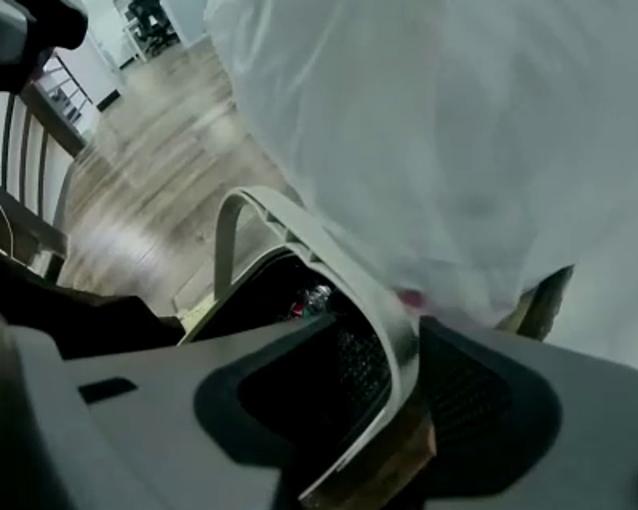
**Find which of the surface at (x=194, y=72) and the surface at (x=239, y=253) lies farther from the camera.**
The surface at (x=194, y=72).

**The surface at (x=250, y=147): more than 30 centimeters from the lens or not?**
Yes.

**The surface at (x=205, y=109) is how far from the camera?**
About 97.2 centimeters.

**For this image, determine the depth of the surface at (x=250, y=229).**
About 55.6 centimeters.

**Is the gap between the camera and the surface at (x=199, y=224) smaller than 100 centimeters?**
Yes.

